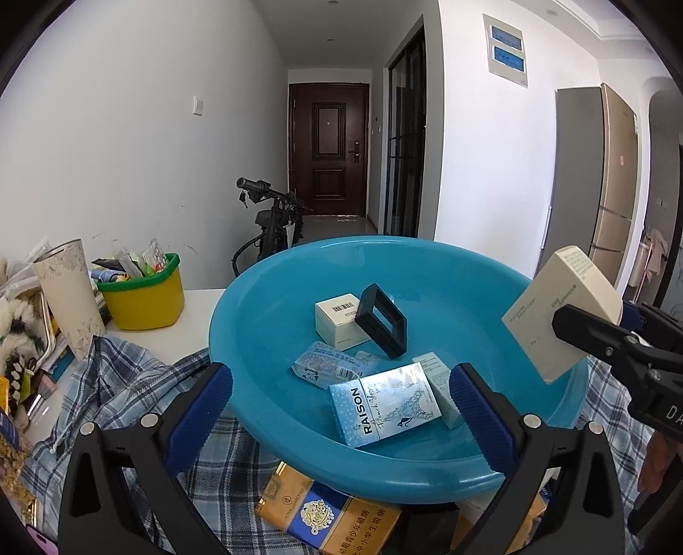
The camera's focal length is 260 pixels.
- In three-dimensional space, how far apart are the big blue basin @ (265, 308) and the small cream box @ (340, 318)? Tell me briefly.
- roughly 82 millimetres
- Tell me the distance from the viewpoint to the bicycle @ (273, 222). Answer in a sentence.
- It's 988 millimetres away.
- What's the straight distance from the pale teal box @ (442, 384) over to the yellow-and-green tub @ (141, 295)? Answer in a sentence.
- It comes to 385 millimetres.
- I'd like the distance from the camera to the big blue basin @ (265, 308). Answer in a sentence.
- The depth is 260 millimetres.
- In terms of distance to the camera, which is greater: the pale teal box @ (442, 384) or the blue packet @ (329, 363)? Answer in a sentence.
- The blue packet is the farther one.
- is pixel (427, 161) more distant from the lens than the small cream box @ (340, 318)
True or false?
- true
- How much distance separates the camera from the yellow-and-green tub @ (141, 295)? Tell me briefly.
- 288 millimetres, roughly.
- Camera distance of pixel (290, 453)? Tell me briefly.
- Approximately 102 millimetres.
